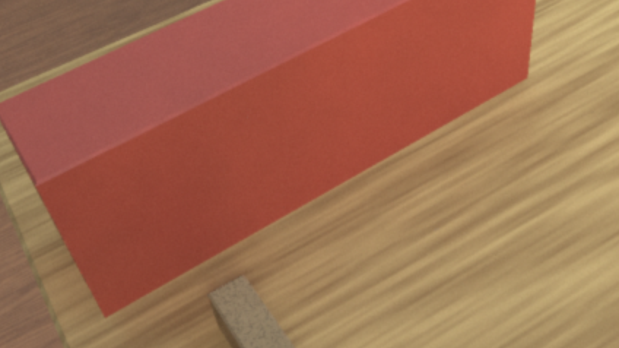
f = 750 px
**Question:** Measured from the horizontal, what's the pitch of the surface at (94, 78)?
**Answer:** 0 deg

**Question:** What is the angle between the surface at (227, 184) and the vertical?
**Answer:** 0 deg

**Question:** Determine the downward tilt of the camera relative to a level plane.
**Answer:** 45 deg

